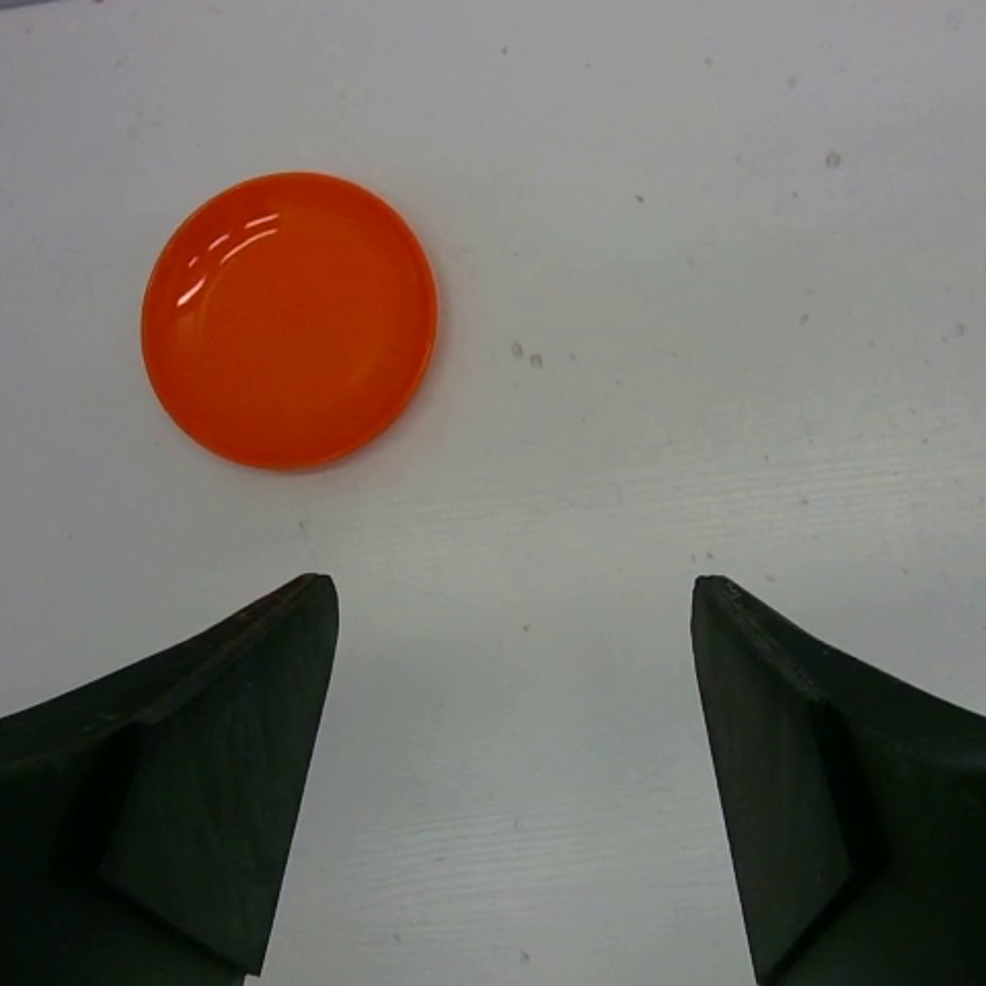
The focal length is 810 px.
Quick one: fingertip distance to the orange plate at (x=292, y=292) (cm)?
30.3 centimeters
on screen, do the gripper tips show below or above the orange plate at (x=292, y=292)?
below
